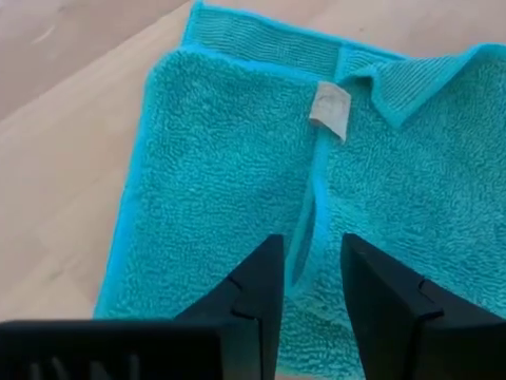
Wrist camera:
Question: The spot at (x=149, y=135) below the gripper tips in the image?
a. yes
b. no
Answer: b

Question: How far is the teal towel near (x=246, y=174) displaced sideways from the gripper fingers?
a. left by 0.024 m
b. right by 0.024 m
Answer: a

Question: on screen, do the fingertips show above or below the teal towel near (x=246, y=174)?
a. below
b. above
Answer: a

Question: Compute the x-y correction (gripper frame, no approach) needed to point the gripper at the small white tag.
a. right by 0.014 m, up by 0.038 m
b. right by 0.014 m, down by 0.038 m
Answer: a

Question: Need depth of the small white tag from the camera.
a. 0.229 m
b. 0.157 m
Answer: b

